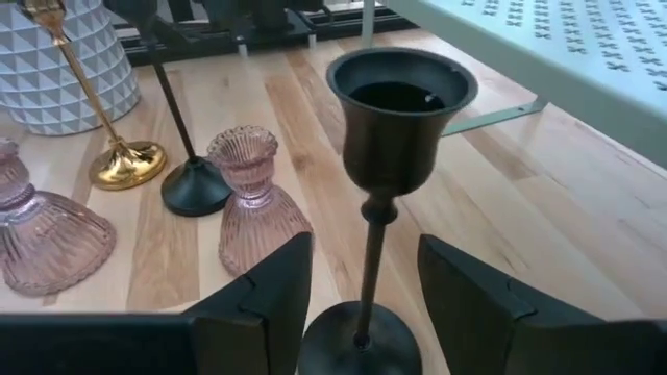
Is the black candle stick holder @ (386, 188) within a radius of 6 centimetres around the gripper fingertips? yes
